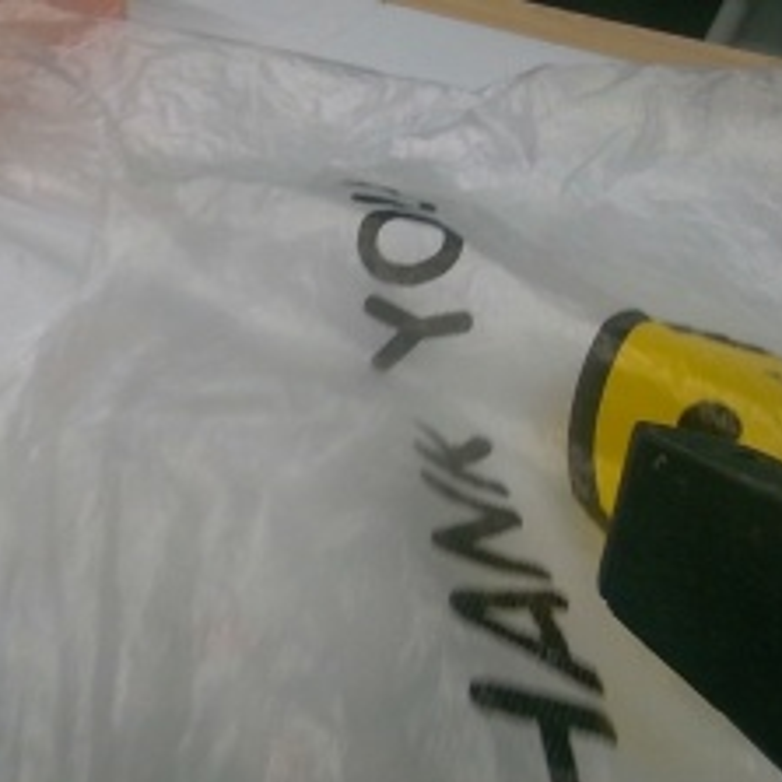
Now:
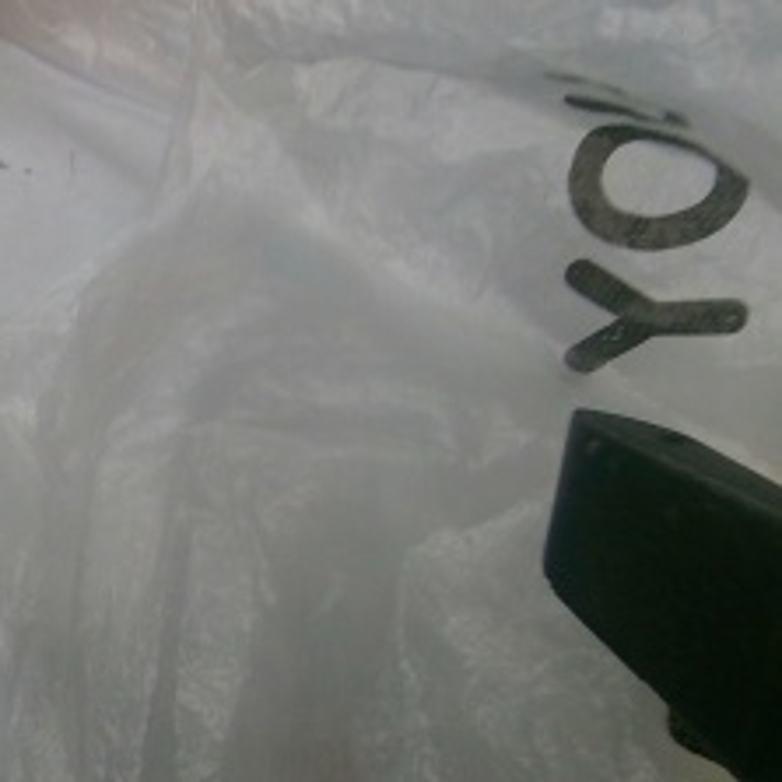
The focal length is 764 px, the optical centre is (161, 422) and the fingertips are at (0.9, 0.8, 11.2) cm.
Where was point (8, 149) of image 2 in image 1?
out of view
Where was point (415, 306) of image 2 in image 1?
[268, 336]
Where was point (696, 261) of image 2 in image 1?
[439, 290]
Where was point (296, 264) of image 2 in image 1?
[185, 315]
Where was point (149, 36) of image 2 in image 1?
[72, 170]
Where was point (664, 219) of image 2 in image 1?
[417, 265]
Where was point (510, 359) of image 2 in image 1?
[338, 365]
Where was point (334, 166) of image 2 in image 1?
[208, 248]
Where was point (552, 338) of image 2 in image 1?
[362, 349]
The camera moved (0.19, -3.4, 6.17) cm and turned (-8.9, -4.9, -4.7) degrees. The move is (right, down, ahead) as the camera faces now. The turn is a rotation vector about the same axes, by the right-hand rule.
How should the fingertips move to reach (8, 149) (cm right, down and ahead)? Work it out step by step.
In image 1: out of view, so can't triangulate
Depth ≈ 20.2 cm
Right of the camera = (x − centre x) × depth ÷ focal length = (8 − 161) × 20.2 ÷ 764 = -4.0 cm
Down from the camera = (y − centre y) × depth ÷ focal length = (149 − 422) × 20.2 ÷ 764 = -7.2 cm
From the fingertips = (right, down, depth) − fingertips = (-4.0, -7.2, 20.2) − (0.9, 0.8, 11.2) = (-4.9, -8.0, 9.0) cm
Would the fingertips close on that exact spot? no
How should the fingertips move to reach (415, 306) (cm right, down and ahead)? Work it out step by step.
In image 1: (268, 336)
Lens distortion: small
Corrected for the turn = (268, 336) rotated by (8.9, 4.9, 4.7) degrees = (352, 223)
Shift in y = 223 − 306 = -83 px
Pixels from centre = 223 − 422 = -199 px
Depth = (focal length × move down − pixels from centre × move ahead) ÷ shift = (764 × (-3.4) − (-199) × 6.17) ÷ (-83) = (-2597.6 − (-1227.83)) ÷ (-83) = -1369.77 ÷ (-83) = 16.5 cm
Right of the camera = (x − centre x) × depth ÷ focal length = (415 − 161) × 16.5 ÷ 764 = 5.5 cm
Down from the camera = (y − centre y) × depth ÷ focal length = (306 − 422) × 16.5 ÷ 764 = -2.5 cm
From the fingertips = (right, down, depth) − fingertips = (5.5, -2.5, 16.5) − (0.9, 0.8, 11.2) = (4.6, -3.3, 5.3) cm
Would the fingertips close on that exact spot? no
